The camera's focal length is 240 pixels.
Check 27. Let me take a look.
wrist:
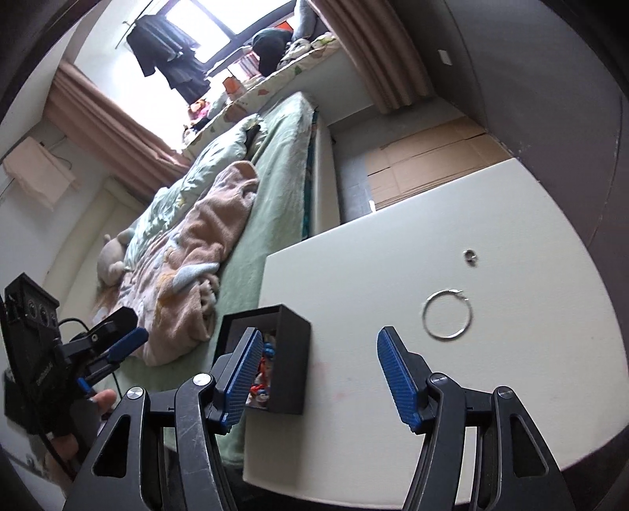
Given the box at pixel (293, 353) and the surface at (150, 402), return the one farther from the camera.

the box at pixel (293, 353)

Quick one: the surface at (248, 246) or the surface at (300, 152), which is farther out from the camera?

the surface at (300, 152)

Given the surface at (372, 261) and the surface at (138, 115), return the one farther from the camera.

the surface at (138, 115)

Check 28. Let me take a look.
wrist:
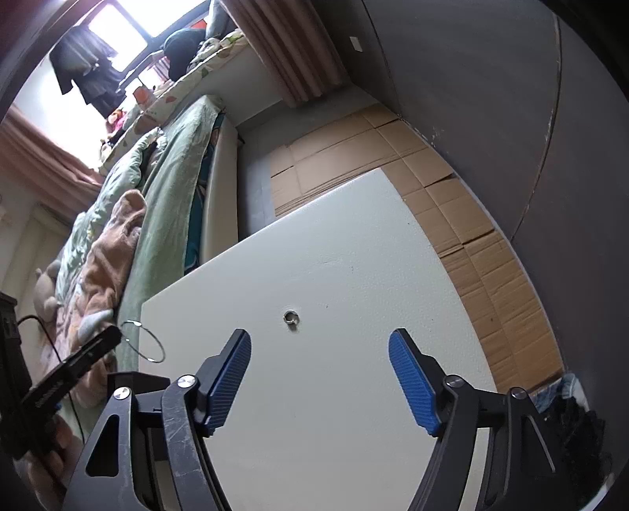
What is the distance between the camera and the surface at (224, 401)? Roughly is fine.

around 7 cm

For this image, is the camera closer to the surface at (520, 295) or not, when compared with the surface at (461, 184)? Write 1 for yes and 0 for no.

1

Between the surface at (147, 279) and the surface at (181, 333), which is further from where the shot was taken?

the surface at (147, 279)

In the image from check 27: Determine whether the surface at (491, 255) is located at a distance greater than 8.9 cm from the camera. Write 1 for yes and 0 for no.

1

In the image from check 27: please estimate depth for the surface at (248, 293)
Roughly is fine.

around 40 cm

